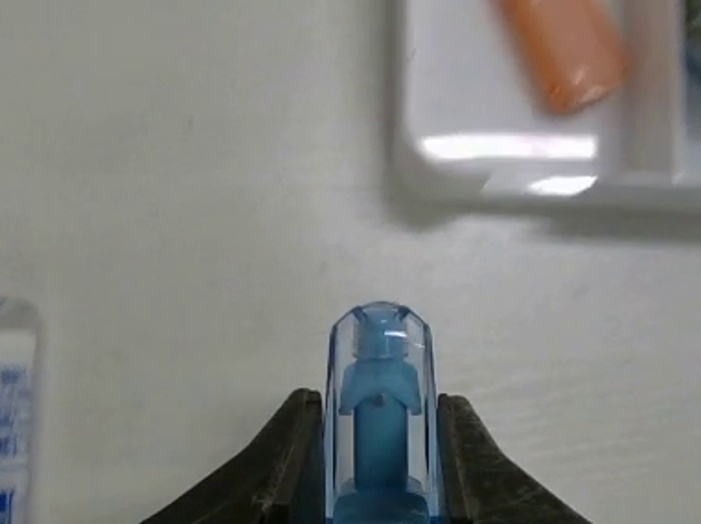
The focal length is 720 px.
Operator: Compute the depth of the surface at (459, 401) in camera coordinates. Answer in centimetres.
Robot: 13.4 centimetres.
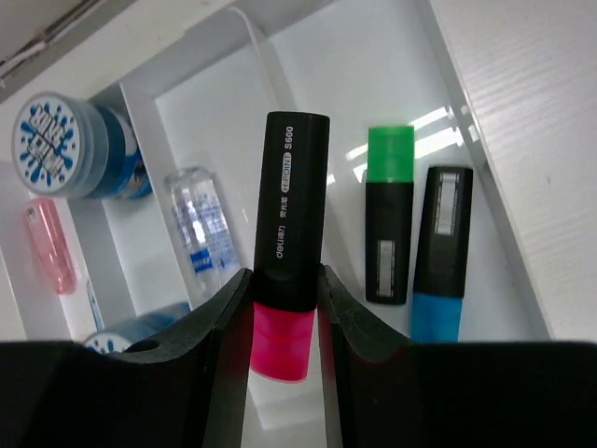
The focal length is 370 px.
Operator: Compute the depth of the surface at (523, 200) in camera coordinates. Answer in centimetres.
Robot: 20.1 centimetres.
